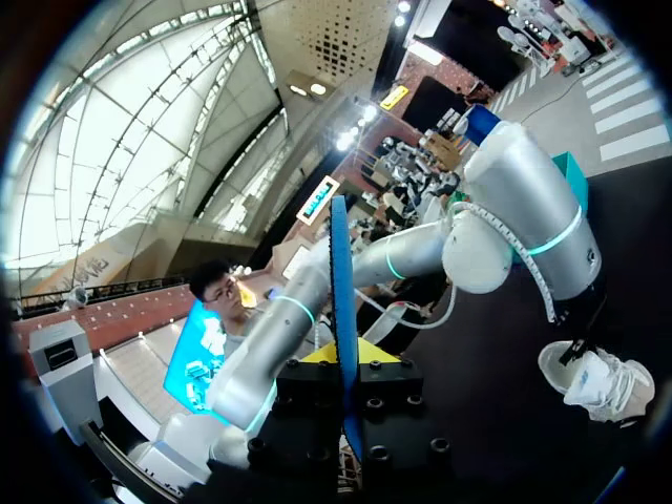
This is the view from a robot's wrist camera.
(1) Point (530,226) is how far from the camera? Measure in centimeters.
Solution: Approximately 14.5 centimeters.
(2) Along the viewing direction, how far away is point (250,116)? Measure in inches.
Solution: Approximately 169.8 inches.
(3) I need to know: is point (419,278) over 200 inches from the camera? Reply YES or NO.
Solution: NO.
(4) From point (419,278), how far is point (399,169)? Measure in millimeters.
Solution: Approximately 3498 millimeters.
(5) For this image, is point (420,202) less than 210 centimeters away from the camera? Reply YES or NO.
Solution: NO.
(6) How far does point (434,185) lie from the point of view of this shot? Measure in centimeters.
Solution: Approximately 428.8 centimeters.
